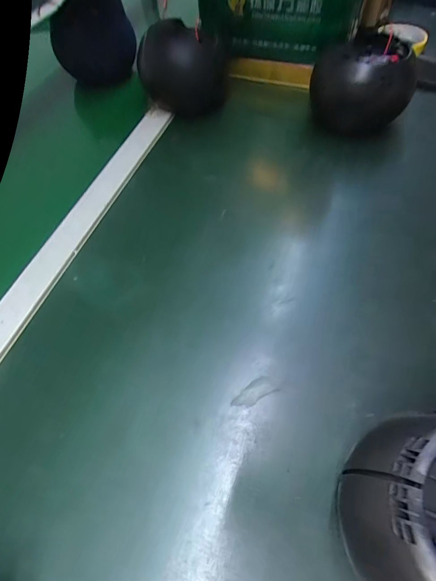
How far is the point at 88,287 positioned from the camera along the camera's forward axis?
1.220 ft

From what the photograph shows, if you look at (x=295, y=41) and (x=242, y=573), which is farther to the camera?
(x=295, y=41)

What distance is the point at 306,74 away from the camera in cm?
54.7

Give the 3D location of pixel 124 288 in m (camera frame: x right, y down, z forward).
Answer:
(-0.101, -0.002, 0.377)

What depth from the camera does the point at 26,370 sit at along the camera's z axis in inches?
12.49

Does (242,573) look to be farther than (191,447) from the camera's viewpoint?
No

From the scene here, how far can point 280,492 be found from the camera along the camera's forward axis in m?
0.258

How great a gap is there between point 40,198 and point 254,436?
2.245 ft

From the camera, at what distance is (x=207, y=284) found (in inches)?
14.63

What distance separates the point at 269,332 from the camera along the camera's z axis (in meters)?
0.334

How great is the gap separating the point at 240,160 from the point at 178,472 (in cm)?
54.5

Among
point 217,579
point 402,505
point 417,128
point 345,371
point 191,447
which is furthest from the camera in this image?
point 417,128

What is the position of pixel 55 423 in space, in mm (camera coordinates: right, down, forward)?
(-140, 114, 299)

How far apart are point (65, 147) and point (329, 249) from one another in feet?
1.839

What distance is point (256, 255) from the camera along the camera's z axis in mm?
377

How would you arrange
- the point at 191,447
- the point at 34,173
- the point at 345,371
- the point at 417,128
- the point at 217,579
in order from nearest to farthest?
the point at 217,579 → the point at 191,447 → the point at 345,371 → the point at 417,128 → the point at 34,173

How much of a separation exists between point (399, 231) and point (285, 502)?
0.307 m

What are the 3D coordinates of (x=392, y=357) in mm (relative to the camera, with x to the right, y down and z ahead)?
(159, 61, 318)

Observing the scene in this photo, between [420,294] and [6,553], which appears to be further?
[420,294]

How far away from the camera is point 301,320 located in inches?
13.55

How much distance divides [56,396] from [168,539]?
0.148 m

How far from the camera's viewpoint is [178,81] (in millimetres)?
541
